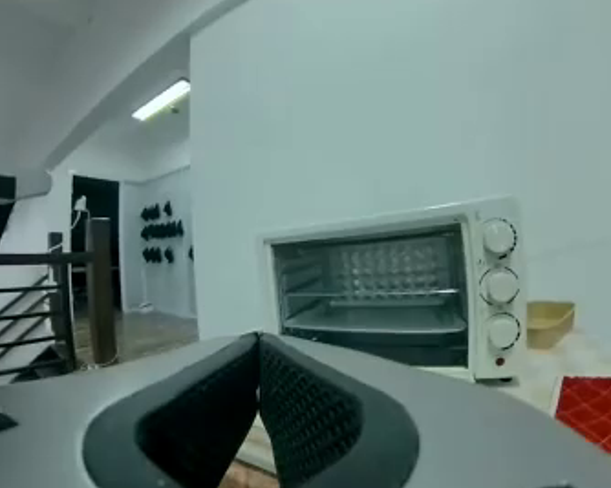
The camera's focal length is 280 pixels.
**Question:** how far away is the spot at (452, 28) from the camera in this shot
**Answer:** 63.8 cm

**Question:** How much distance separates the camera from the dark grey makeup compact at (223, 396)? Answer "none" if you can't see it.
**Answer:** none

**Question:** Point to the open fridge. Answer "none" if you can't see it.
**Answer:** none

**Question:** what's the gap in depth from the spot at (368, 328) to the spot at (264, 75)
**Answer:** 44.6 cm

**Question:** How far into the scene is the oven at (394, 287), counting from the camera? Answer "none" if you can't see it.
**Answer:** 64.4 cm

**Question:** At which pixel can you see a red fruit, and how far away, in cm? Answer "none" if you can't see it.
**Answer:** none

